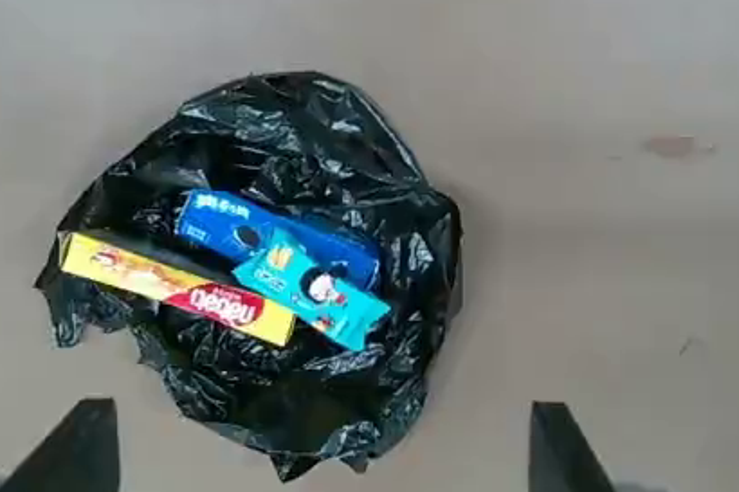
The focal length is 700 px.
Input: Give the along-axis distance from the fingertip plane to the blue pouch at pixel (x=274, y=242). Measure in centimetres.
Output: roughly 42.7 centimetres
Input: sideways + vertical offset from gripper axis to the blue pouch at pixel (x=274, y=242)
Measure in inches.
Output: 2.9 inches to the left and 2.0 inches down
